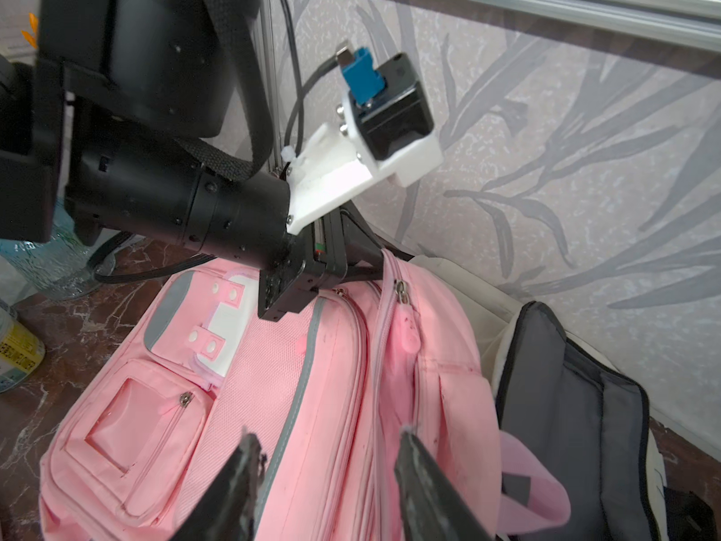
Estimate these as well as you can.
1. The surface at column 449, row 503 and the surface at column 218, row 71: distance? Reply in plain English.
Around 156 mm.
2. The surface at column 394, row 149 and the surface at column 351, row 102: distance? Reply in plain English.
Around 29 mm.
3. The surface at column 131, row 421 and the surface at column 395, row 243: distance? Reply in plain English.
Around 527 mm.
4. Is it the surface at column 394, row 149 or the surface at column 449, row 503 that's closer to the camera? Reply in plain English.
The surface at column 449, row 503 is closer.
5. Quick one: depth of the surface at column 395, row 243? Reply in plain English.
It's roughly 665 mm from the lens.
